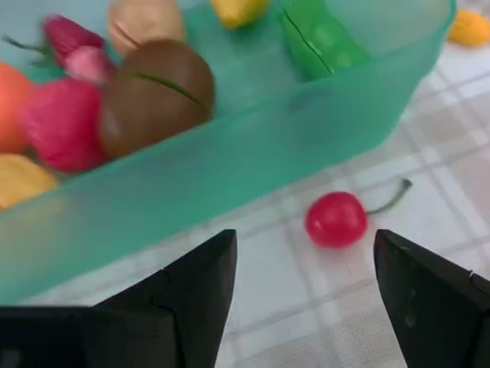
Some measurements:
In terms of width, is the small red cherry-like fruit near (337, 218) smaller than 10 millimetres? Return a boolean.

False

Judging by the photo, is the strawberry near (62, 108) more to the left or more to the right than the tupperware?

Left

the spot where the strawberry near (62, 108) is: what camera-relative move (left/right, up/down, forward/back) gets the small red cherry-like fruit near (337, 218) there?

Left: 125 millimetres / up: 49 millimetres / forward: 21 millimetres

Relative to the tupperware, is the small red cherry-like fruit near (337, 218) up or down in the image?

Down

